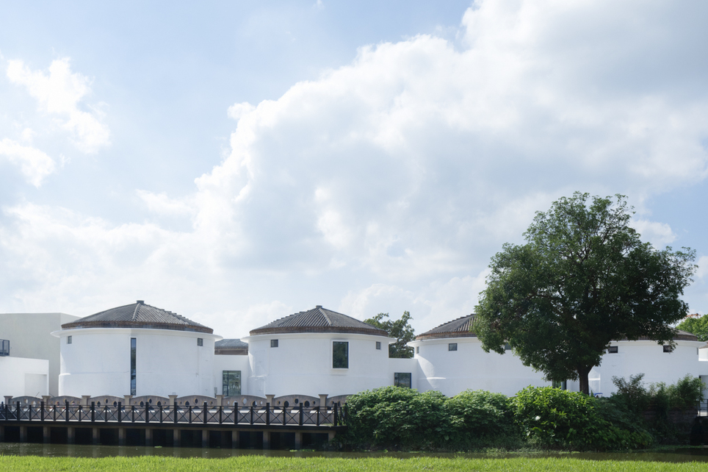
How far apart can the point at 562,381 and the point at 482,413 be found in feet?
22.6

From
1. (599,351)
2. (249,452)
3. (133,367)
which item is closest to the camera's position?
(249,452)

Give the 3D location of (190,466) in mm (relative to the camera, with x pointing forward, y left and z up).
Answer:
(16766, 3789, -5358)

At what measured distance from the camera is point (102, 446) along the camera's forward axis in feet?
103

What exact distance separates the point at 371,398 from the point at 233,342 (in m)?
35.1

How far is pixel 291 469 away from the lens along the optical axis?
16064 mm

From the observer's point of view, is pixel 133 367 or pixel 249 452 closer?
pixel 249 452

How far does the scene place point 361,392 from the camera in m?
32.5

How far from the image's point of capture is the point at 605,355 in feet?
143

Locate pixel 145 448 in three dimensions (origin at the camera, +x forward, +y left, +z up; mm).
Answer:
(30631, 8837, -8993)

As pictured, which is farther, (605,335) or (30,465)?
(605,335)

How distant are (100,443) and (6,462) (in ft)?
53.4

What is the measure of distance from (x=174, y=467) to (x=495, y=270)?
22.6 m

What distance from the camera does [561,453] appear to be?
89.9 feet

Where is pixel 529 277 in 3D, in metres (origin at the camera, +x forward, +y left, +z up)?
(34.14, -8.33, -1.99)

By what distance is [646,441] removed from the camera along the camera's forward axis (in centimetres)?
3129

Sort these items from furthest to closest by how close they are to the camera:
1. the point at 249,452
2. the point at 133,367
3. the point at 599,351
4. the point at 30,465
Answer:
1. the point at 133,367
2. the point at 599,351
3. the point at 249,452
4. the point at 30,465

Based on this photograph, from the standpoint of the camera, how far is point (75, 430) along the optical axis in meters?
34.3

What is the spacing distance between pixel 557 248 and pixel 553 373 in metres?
6.09

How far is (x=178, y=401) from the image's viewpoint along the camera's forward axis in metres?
40.6

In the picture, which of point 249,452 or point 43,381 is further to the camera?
point 43,381

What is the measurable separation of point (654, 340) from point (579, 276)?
6.87 meters

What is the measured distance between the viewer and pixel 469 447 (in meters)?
29.6
